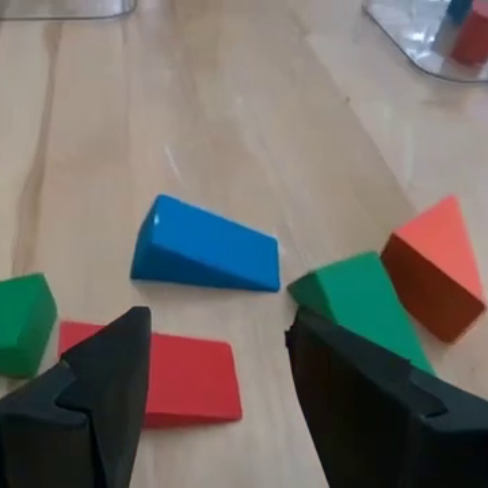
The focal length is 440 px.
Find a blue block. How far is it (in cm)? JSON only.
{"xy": [201, 251], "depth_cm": 17.9}
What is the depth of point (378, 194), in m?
0.226
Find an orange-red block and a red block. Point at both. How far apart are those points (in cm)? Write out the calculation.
Orange-red block: at (438, 265), depth: about 16.0 cm
Red block: at (180, 380), depth: about 14.8 cm
Gap across the image: about 10.2 cm
Depth gap = 16.0 - 14.8 = 1.2 cm
Straight-line distance = sqrt(gap across the image^2 + depth gap^2) = sqrt(10.2^2 + 1.2^2) = 10.3 cm
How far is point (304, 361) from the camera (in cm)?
9.4
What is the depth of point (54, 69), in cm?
30.4
